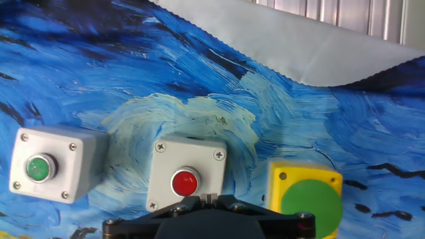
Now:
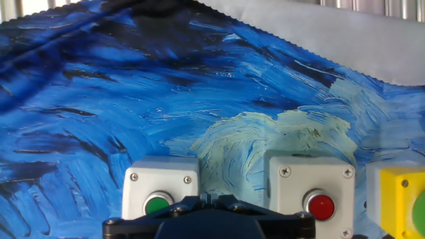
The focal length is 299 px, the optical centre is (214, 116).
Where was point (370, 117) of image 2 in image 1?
[274, 112]
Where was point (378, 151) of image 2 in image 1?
[281, 146]
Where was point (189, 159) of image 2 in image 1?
[97, 131]
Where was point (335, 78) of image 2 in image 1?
[246, 70]
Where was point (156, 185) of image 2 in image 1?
[43, 148]
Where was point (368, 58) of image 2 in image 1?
[279, 54]
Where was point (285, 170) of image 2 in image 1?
[160, 146]
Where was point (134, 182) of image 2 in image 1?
[24, 142]
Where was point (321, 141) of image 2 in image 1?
[227, 129]
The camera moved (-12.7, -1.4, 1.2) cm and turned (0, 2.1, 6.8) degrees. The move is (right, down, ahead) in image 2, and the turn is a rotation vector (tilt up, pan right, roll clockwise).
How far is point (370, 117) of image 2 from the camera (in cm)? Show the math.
Match in image 1: (274, 112)
Lens distortion: small
Corrected for the turn = (274, 112) rotated by (0, -2.1, -6.8) degrees = (262, 106)
Parallax in x = 262 - 370 = -108 px
Pixels from centre = 262 - 214 = 48 px
Depth = (focal length * move right - pixels from centre * move ahead) / parallax = (299 * (-12.7) - 48 * 1.2) / (-108) = (-3797.3 - 57.6) / (-108) = -3854.9 / (-108) = 35.7 cm
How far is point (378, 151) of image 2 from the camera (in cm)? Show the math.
Match in image 1: (281, 146)
Lens distortion: small
Corrected for the turn = (281, 146) rotated by (0, -2.1, -6.8) degrees = (273, 138)
Parallax in x = 273 - 378 = -105 px
Pixels from centre = 273 - 214 = 59 px
Depth = (focal length * move right - pixels from centre * move ahead) / parallax = (299 * (-12.7) - 59 * 1.2) / (-105) = (-3797.3 - 70.8) / (-105) = -3868.1 / (-105) = 36.8 cm
